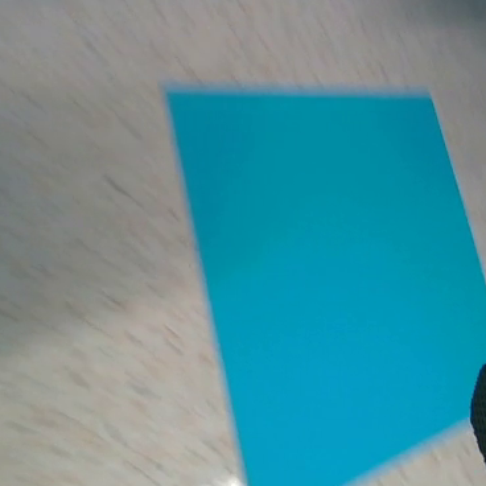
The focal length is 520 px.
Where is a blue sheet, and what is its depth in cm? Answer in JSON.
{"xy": [357, 333], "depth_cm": 25.0}
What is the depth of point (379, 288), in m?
0.265
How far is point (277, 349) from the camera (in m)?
0.226
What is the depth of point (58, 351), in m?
0.181
